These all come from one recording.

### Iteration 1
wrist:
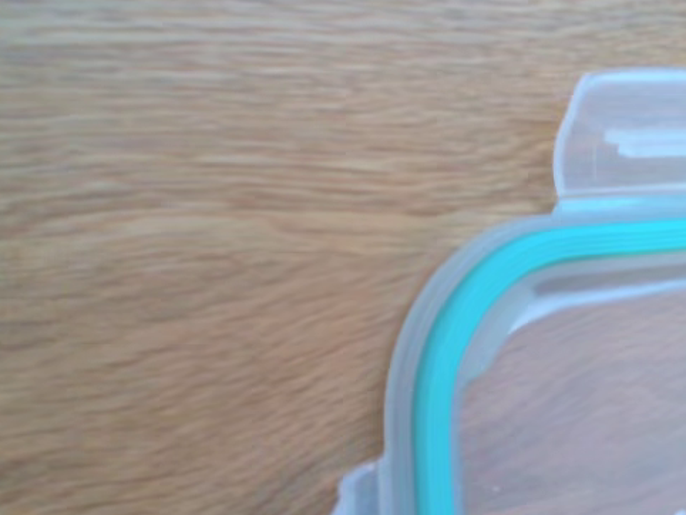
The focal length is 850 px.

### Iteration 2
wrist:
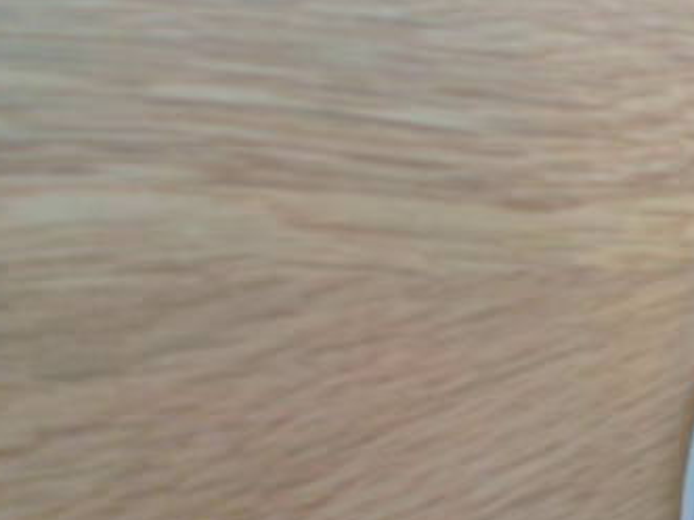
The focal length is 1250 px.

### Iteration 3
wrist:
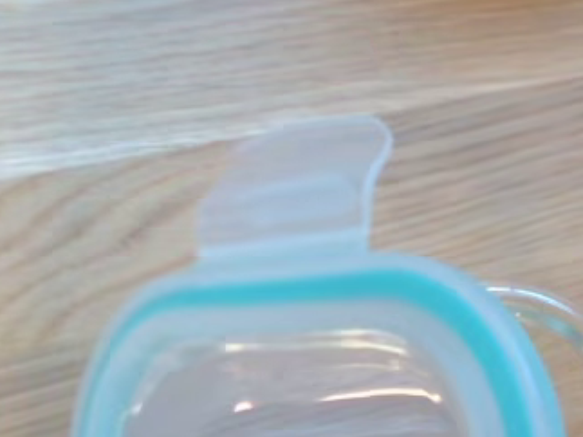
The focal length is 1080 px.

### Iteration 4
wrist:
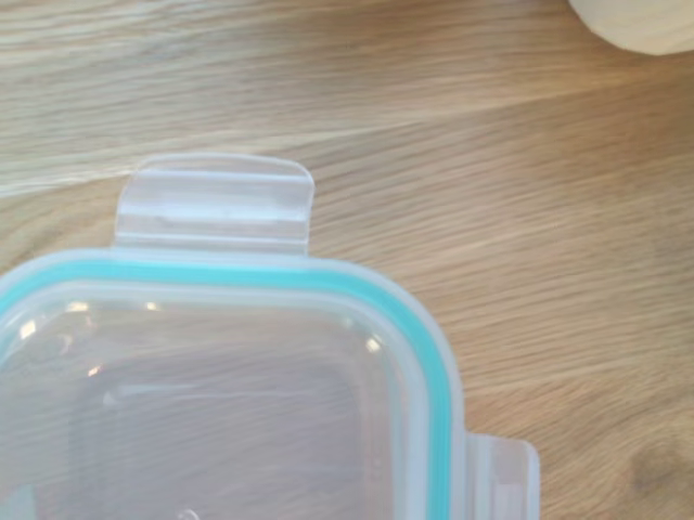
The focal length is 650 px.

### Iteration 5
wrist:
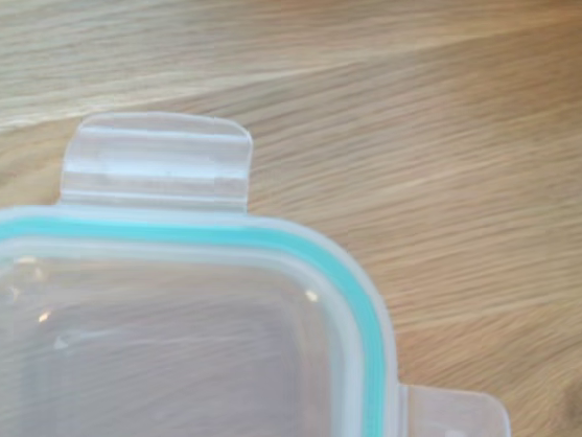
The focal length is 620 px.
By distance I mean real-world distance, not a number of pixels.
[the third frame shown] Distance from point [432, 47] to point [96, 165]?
It comes to 10.7 centimetres.

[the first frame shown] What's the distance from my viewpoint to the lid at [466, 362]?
About 15.9 centimetres from the camera.

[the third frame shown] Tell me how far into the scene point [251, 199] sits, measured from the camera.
I'd say 31.9 centimetres.

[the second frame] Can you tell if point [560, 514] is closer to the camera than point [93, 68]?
nope

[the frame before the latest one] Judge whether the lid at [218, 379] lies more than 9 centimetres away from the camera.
yep

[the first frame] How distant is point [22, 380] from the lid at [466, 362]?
They're about 7.7 centimetres apart.

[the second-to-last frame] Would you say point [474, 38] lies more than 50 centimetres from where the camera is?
nope

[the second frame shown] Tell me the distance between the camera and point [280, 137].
Roughly 11.8 centimetres from the viewpoint.

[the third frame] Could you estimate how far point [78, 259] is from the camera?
Close to 31.4 centimetres.

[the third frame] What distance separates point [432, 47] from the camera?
That's 33.2 centimetres.

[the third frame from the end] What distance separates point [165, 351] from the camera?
About 31.0 centimetres from the camera.

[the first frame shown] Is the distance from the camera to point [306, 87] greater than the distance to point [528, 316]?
nope

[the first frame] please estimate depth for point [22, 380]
It's about 12.4 centimetres away.

